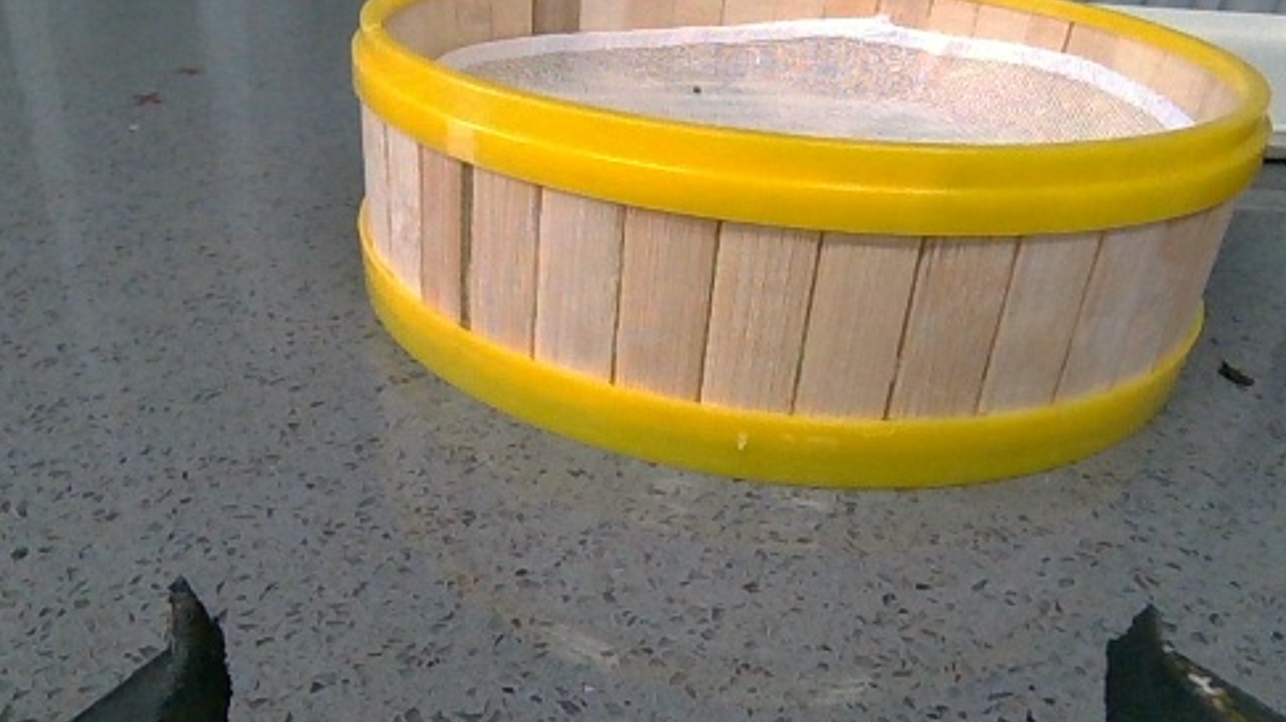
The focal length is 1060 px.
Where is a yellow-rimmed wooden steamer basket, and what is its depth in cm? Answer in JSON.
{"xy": [750, 302], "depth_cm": 19.4}
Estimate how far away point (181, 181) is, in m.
0.351
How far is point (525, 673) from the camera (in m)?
0.165
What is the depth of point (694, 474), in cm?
21.5
